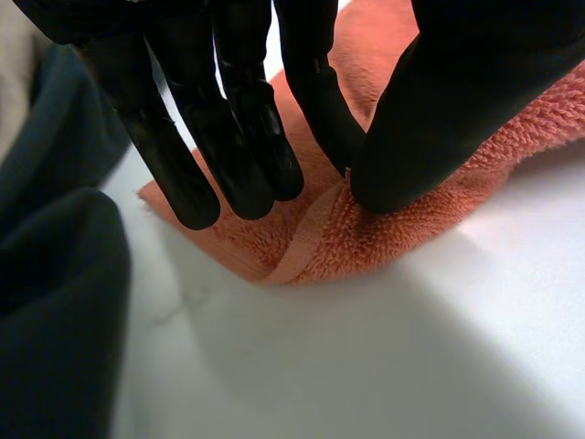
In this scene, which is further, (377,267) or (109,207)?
(109,207)

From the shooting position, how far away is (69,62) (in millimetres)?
191

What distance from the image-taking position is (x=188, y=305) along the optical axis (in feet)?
0.460

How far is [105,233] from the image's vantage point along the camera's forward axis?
0.169 meters

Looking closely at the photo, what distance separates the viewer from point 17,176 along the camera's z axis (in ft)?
0.491

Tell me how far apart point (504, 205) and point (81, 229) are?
17.6 cm

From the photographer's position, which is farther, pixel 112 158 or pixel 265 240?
pixel 112 158

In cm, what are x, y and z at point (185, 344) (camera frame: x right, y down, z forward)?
(-4.0, 4.5, 13.1)

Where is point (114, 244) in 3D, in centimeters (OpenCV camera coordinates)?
(-8.3, 1.0, 16.6)

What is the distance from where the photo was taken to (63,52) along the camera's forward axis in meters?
0.195

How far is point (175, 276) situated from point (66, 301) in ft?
0.136

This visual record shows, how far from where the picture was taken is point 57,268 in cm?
15.3

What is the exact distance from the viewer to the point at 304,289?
127 millimetres

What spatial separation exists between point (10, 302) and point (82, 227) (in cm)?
4.2

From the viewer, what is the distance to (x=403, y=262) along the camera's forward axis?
119 millimetres

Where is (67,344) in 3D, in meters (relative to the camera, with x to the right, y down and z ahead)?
(-0.082, 0.044, 0.129)

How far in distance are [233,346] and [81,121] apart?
0.150 metres

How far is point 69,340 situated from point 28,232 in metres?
0.052

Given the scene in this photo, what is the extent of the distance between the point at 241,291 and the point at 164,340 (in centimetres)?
3.5

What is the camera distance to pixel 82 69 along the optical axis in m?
0.196

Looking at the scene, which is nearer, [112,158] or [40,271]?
[40,271]
